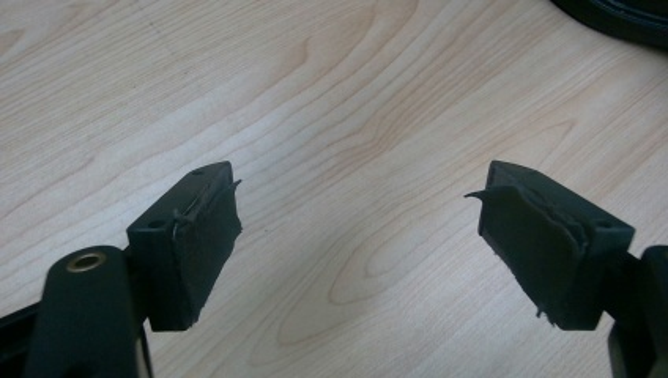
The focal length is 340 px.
Give the depth of the spot at column 355, row 246 relative to the camera. [m] A rough figure will do. Just the number.
0.17
Give the depth of the spot at column 468, row 103 relative to the camera. [m] A rough figure will do. Just the number.
0.20
Give the depth of the spot at column 117, row 65 relative to the camera. [m] A rough figure will do. Just the number.
0.19
Give the depth of the spot at column 371, row 125 relative to the camera. [m] A rough figure will do. Just the number.
0.19
Give the depth of the spot at column 443, row 265 relative to the camera. [m] A rough figure will do. Just the number.
0.17
Give the depth of the spot at column 71, row 98 relative to the camera. [m] A rough figure will do. Just the number.
0.18
Estimate the distance between the camera and the spot at column 612, row 235. [m] A rough figure will do. Just the number.
0.07
